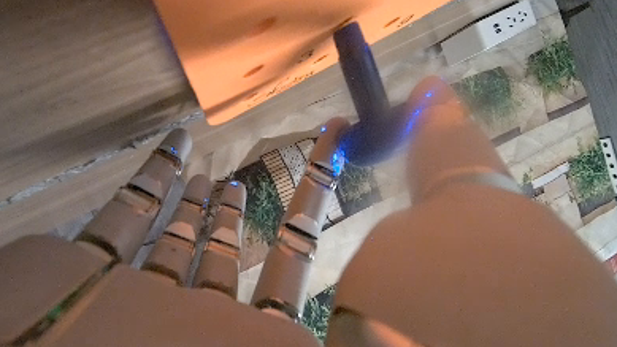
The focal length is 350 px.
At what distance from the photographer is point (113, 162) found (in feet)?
0.681

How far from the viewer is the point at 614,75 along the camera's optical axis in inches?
65.62

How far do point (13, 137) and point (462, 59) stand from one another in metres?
0.698

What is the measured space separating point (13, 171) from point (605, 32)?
200.1 cm

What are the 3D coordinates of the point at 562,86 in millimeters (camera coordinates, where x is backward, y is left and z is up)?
(-812, -480, 152)

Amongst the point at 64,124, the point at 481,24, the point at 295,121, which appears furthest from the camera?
the point at 481,24

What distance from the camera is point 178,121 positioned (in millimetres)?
199

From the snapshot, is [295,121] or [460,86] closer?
[295,121]

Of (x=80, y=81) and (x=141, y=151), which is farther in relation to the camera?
(x=141, y=151)

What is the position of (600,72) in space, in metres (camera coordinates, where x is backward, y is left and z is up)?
(-1.696, -1.133, 0.362)

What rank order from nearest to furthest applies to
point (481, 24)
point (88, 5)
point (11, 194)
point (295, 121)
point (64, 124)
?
point (88, 5) < point (64, 124) < point (11, 194) < point (295, 121) < point (481, 24)

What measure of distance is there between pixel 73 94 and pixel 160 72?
0.099ft

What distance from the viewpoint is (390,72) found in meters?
0.644

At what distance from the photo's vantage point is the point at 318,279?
0.511 m

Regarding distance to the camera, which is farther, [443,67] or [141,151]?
[443,67]

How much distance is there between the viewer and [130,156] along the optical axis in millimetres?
216

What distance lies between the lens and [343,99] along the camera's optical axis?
590 millimetres

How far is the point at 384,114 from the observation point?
0.133 m

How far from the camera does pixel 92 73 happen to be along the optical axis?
0.092m

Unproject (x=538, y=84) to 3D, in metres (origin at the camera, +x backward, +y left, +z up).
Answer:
(-0.789, -0.427, 0.152)

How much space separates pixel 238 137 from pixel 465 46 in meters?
0.433

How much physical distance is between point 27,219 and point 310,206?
9.03 inches

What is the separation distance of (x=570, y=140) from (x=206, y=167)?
0.721 meters
